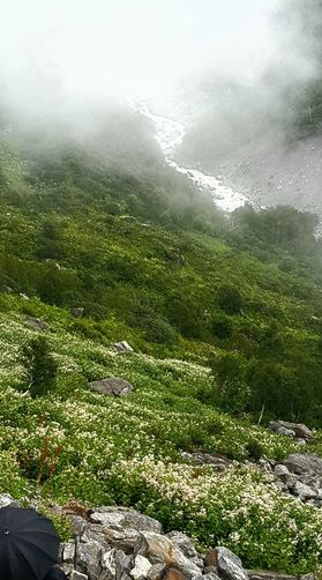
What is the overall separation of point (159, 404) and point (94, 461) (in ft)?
43.0

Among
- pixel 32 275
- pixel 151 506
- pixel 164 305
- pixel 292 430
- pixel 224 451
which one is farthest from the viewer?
pixel 164 305

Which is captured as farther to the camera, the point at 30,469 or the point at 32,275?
the point at 32,275

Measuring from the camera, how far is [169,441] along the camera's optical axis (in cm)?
2018

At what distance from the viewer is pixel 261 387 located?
3446 centimetres

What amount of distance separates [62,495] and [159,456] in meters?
4.86

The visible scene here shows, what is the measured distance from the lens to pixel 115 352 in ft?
127

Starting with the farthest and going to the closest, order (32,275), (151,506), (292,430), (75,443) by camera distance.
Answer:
1. (32,275)
2. (292,430)
3. (75,443)
4. (151,506)

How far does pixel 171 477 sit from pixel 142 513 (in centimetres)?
180

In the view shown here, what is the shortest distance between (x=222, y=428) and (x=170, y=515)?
35.1 ft

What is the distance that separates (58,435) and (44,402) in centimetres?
342

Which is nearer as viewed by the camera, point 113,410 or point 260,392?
point 113,410

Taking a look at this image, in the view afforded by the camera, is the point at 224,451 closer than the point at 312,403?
Yes

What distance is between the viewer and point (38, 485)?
43.3ft

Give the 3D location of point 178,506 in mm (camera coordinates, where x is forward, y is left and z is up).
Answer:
(14124, -396, -5090)

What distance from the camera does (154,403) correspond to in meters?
28.3

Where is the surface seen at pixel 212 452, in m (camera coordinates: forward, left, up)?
(21.43, -1.82, -5.76)

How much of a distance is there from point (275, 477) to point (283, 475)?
90 cm

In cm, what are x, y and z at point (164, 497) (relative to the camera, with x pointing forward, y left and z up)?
(1439, -7, -497)

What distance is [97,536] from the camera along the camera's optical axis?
432 inches

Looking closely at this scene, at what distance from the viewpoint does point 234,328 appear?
71.1 meters

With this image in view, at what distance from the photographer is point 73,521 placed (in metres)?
11.4

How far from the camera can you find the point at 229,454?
21.7 m
